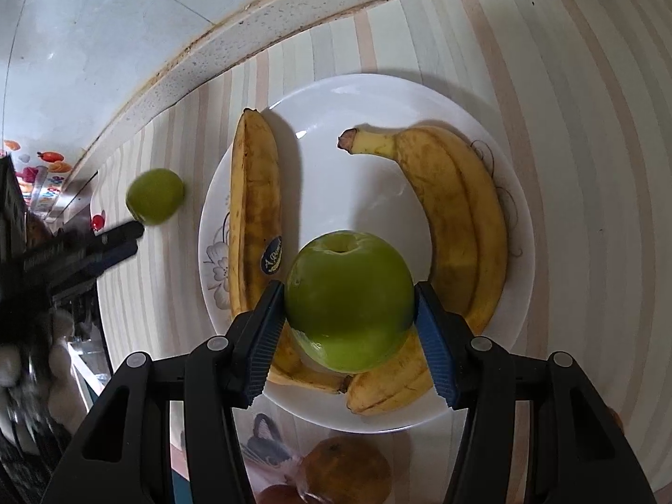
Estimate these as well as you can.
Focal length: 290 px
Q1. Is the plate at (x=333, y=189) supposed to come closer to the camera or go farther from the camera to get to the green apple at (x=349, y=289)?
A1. closer

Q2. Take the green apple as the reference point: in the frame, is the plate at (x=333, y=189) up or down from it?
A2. up

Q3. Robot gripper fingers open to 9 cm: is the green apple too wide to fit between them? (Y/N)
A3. N

